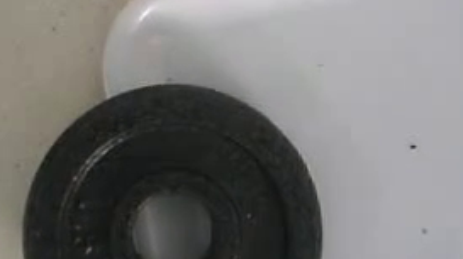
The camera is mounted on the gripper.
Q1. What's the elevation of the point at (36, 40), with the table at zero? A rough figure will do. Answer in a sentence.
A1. Its height is 0 cm.

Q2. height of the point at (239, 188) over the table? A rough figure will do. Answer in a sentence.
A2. Its height is 2 cm.

